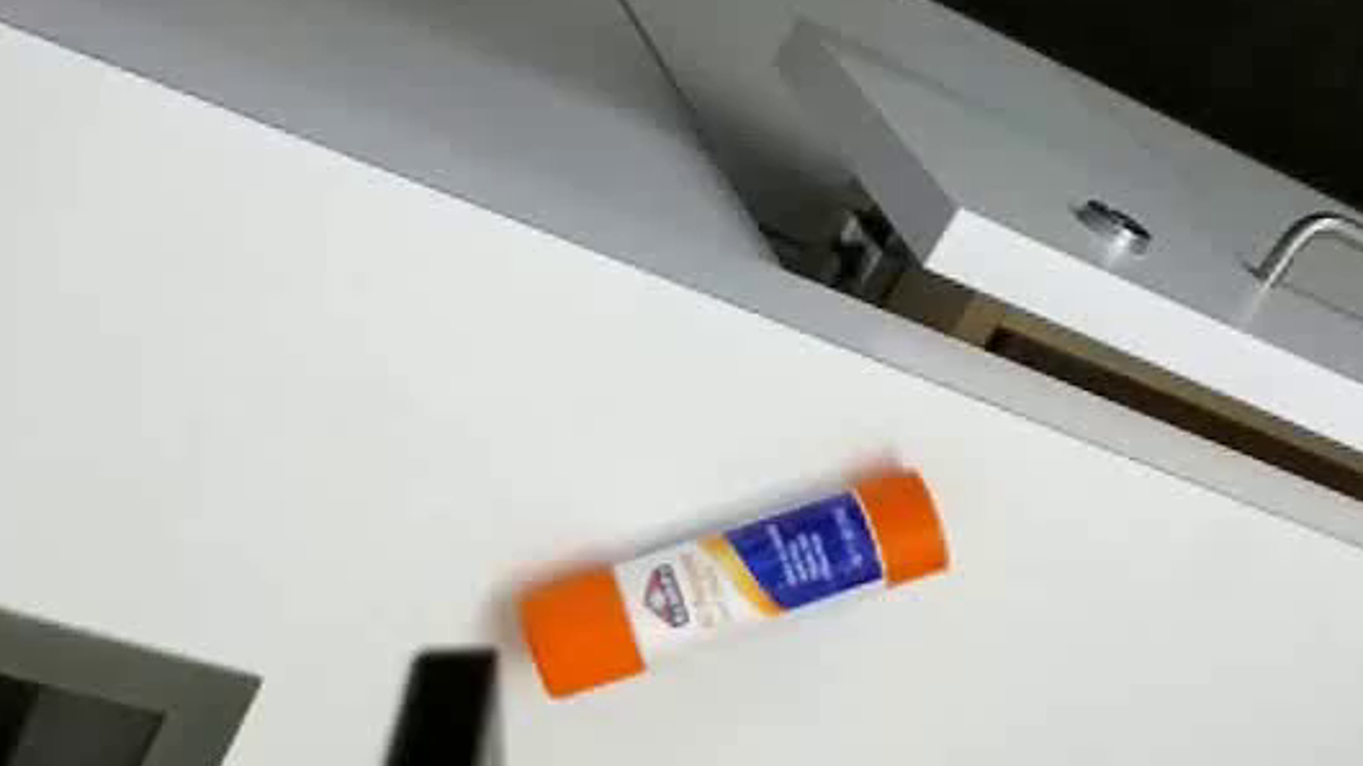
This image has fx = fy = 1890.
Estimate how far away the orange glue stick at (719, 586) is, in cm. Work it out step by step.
True size ≈ 10.7 cm
Edge pixels: (530, 647), (937, 517)
Size in pixels = √((937 - 530)² + (647 - 517)²) = 427 px
Distance from the camera = focal length × true size / size in pixels = 1890 × 10.7 / 427 = 47.4 cm
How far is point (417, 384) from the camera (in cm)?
44.8
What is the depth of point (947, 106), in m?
0.62
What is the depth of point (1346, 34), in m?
1.52
